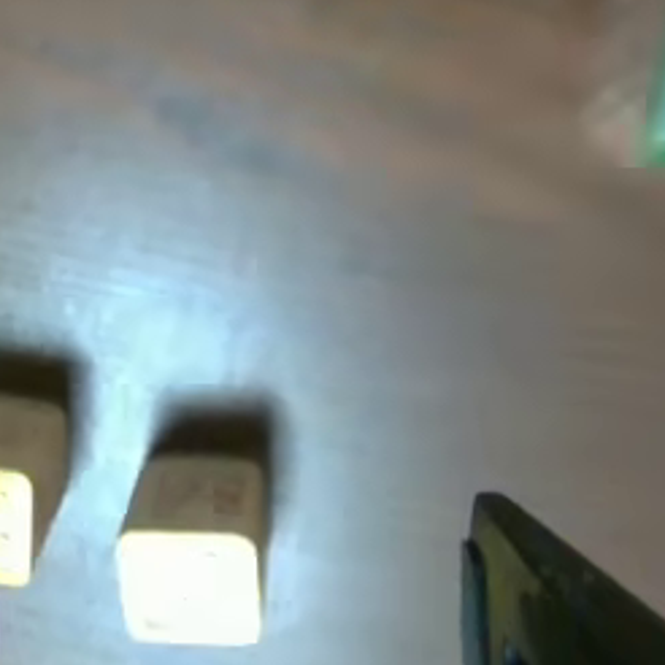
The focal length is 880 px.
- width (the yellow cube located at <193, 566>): 0.032 meters
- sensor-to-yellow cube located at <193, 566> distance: 0.192 meters
